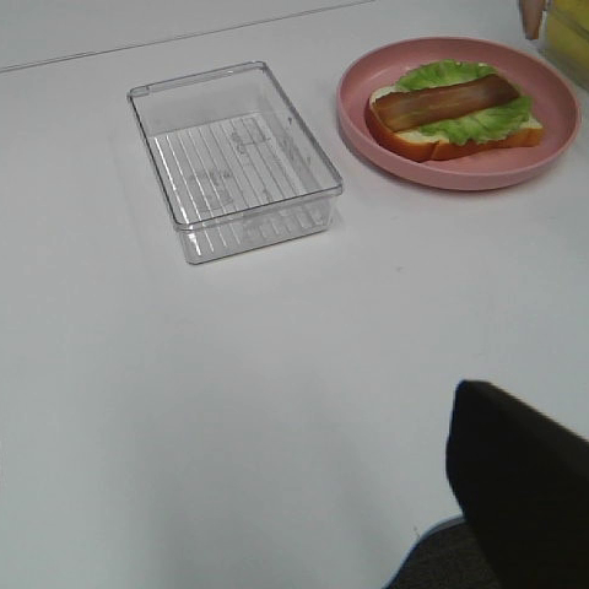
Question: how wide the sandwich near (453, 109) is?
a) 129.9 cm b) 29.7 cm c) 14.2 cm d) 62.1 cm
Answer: c

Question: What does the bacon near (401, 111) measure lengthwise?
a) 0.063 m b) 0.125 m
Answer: b

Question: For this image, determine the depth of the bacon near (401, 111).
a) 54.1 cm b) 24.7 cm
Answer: a

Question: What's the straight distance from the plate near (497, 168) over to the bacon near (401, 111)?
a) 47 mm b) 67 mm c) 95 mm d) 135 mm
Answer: c

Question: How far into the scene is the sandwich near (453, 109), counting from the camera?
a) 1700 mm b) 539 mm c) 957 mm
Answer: b

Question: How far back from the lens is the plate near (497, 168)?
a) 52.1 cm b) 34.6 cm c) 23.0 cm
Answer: a

